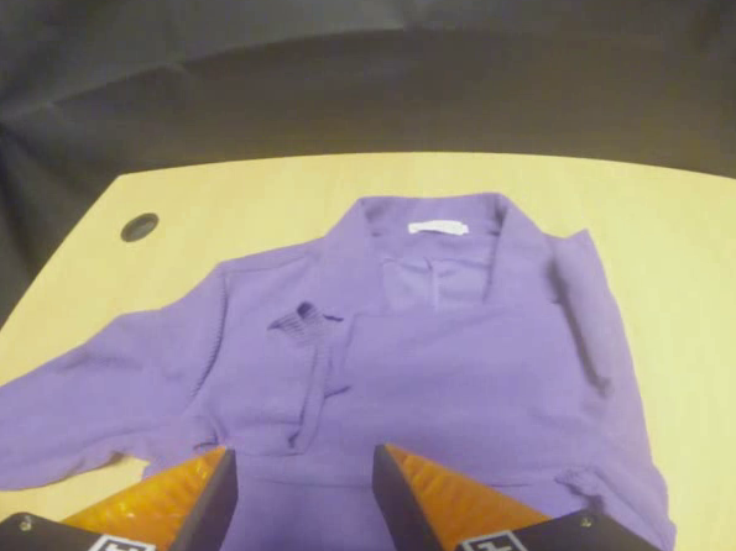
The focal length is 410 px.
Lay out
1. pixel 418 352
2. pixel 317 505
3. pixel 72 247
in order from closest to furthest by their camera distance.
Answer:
pixel 317 505 → pixel 418 352 → pixel 72 247

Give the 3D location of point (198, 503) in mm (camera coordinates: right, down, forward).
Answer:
(-47, 77, 91)

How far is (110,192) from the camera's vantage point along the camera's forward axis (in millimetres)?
538

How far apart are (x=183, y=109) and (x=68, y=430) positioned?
482mm

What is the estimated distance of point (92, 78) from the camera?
0.429 m

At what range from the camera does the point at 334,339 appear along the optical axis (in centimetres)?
29.0

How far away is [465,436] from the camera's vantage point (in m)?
0.218

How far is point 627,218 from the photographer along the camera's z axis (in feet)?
1.236

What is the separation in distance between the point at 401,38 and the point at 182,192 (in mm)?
370

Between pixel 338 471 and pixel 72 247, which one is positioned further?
pixel 72 247

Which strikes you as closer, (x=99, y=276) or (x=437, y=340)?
(x=437, y=340)

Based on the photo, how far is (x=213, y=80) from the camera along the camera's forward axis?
1.414 feet

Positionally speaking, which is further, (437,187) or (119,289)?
(437,187)

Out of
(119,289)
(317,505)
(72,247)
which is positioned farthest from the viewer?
(72,247)

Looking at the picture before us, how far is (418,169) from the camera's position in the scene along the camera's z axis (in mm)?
472

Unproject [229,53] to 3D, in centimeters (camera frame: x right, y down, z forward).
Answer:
(-15.7, -31.2, 39.6)

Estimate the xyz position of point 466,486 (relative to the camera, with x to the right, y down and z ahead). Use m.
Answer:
(0.035, 0.076, 0.109)

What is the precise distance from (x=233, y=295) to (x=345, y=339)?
0.121m

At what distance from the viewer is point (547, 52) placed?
34.4 cm

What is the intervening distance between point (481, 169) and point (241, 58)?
33.1 centimetres

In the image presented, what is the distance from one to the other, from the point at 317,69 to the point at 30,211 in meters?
0.814

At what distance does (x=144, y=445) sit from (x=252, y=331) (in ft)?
0.447

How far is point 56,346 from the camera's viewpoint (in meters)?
0.320
